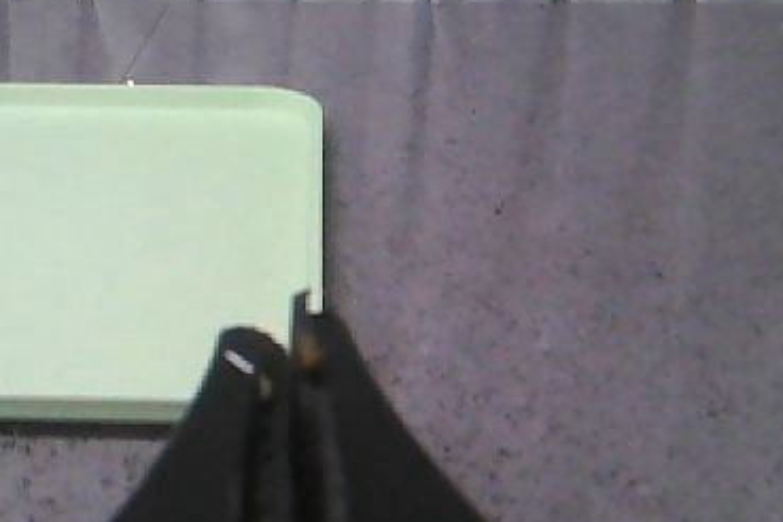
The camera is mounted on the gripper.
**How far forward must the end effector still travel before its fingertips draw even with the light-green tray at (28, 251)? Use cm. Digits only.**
24.7

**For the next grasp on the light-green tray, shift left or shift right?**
left

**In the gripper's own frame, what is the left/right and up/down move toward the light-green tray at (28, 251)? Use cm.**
9.2 left; 11.2 down

